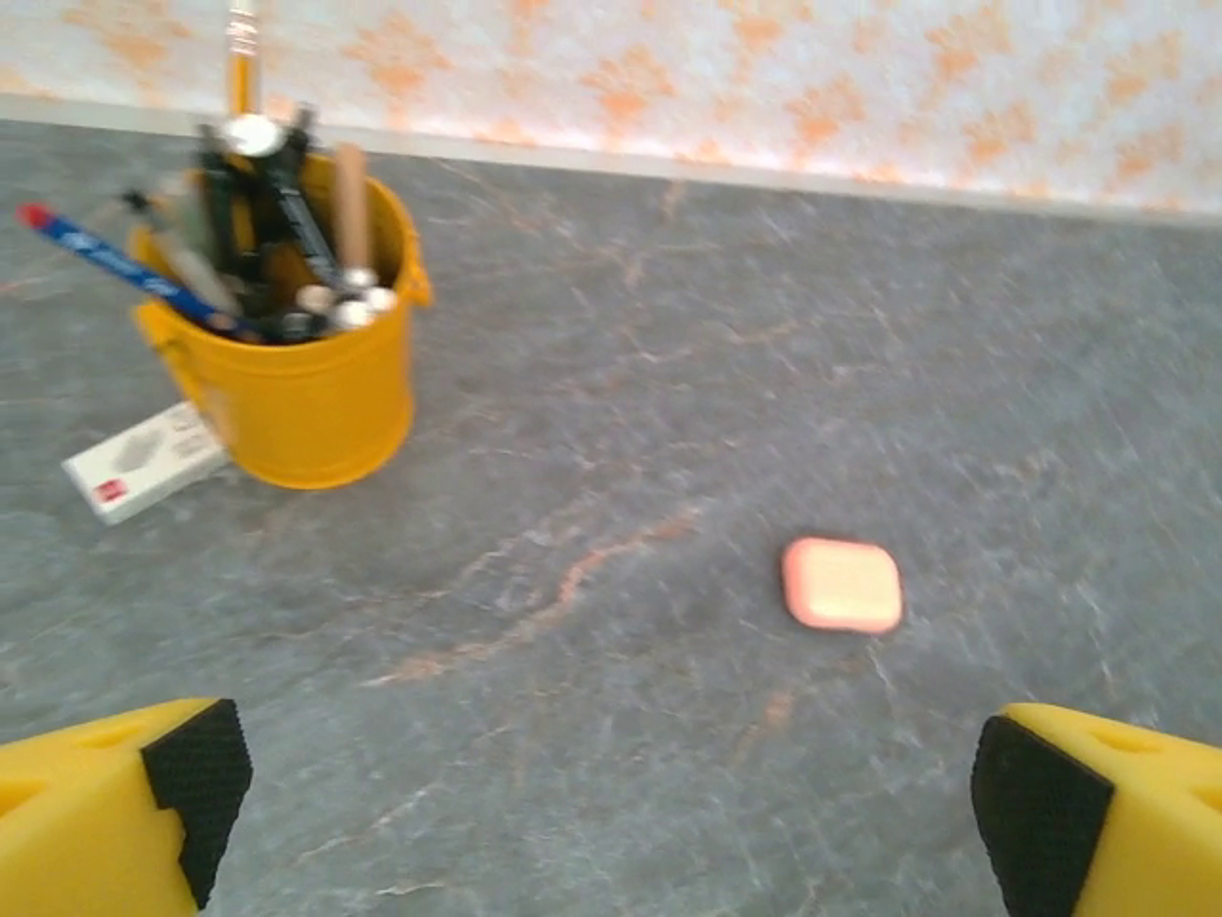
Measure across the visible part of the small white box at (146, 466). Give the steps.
Actual size ≈ 3.5 cm
Endpoints: (127, 428), (164, 499)
Size in the image = √((164 − 127)² + (499 − 428)²) = 80 px
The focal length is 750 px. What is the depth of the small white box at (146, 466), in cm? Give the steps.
Distance from the camera = focal length × actual size / size in the image = 750 × 3.5 / 80 = 32.8 cm
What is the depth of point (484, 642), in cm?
33.5
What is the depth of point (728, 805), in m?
0.33
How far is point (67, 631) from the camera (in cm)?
30.0
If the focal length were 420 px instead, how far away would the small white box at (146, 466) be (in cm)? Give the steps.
Distance from the camera = focal length × actual size / size in the image = 420 × 3.5 / 80 = 18.4 cm
